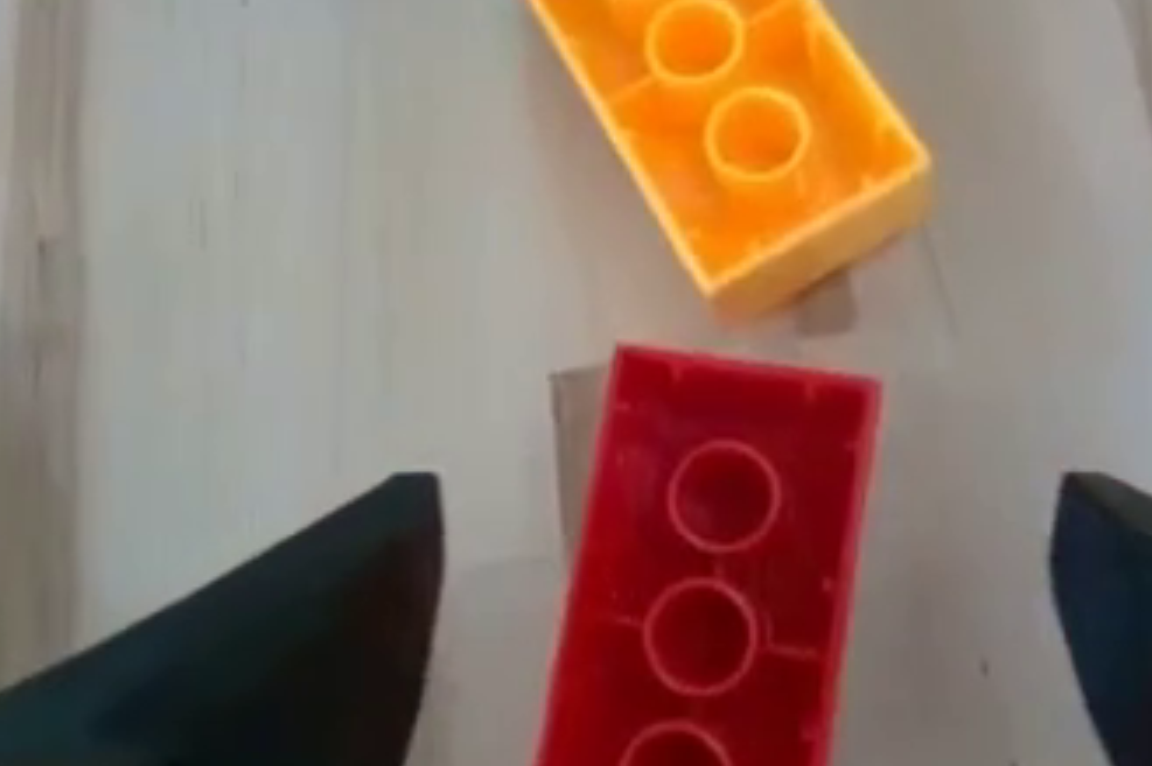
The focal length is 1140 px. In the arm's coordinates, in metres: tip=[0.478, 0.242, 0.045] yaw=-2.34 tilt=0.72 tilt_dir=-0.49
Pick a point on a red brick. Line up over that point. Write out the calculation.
Red brick: at (702, 641)
Going straight down, the gripper lands at: (775, 546)
Offset right in the image ≈ -0.009 m
Offset up in the image ≈ -0.010 m
Image right, in the arm's axes = (cos(yaw), sin(yaw)) = (cos(-2.34), sin(-2.34)) = (-0.696, -0.718)
Image up, in the arm's axes = (-sin(yaw), cos(yaw)) = (0.718, -0.696)
Move = offset right × image right + offset up × image up = -0.009 × (-0.696, -0.718) + (-0.010) × (0.718, -0.696) = (-0.001, 0.013) m
Target = tip + move = (0.478, 0.242) + (-0.001, 0.013) = (0.477, 0.255) m
Distance to move = √((-0.001)² + 0.013²) = 0.013 m
Lined up before the move (within 0.02 m)? 0.013 < 0.02, so yes
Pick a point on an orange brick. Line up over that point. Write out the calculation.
Orange brick: at (705, 82)
Going straight down, the gripper lands at: (775, 546)
Offset right in the image ≈ -0.005 m
Offset up in the image ≈ 0.054 m
Image right, in the arm's axes = (cos(yaw), sin(yaw)) = (cos(-2.34), sin(-2.34)) = (-0.696, -0.718)
Image up, in the arm's axes = (-sin(yaw), cos(yaw)) = (0.718, -0.696)
Move = offset right × image right + offset up × image up = -0.005 × (-0.696, -0.718) + 0.054 × (0.718, -0.696) = (0.042, -0.034) m
Target = tip + move = (0.478, 0.242) + (0.042, -0.034) = (0.520, 0.208) m
Distance to move = √(0.042² + (-0.034)²) = 0.054 m
Lined up before the move (within 0.02 m)? 0.054 ≥ 0.02, so no
